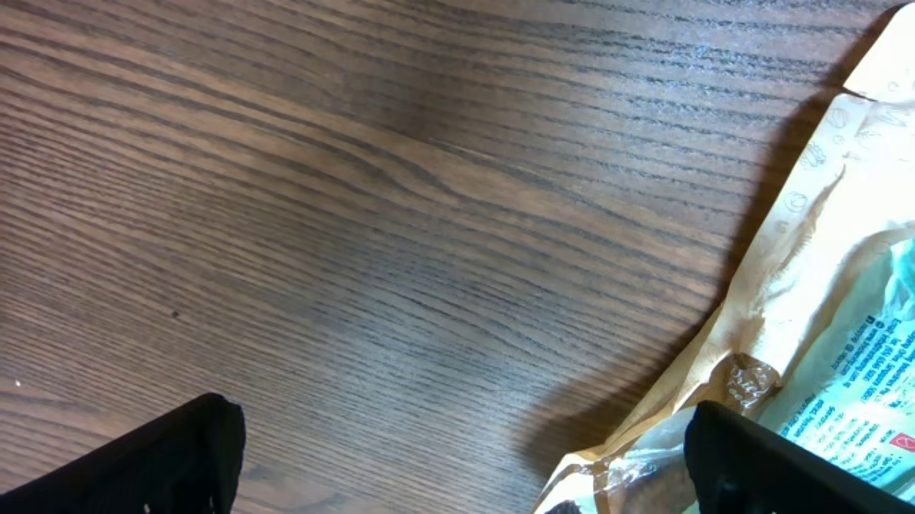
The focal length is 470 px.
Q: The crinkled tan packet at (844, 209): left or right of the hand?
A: Right.
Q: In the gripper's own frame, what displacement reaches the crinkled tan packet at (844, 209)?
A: Right: 116 mm, up: 25 mm, forward: 59 mm.
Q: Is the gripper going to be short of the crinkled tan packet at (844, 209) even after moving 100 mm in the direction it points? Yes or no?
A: No.
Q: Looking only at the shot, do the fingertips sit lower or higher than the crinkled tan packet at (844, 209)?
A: Lower.
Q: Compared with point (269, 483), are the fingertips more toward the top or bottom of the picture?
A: Top.
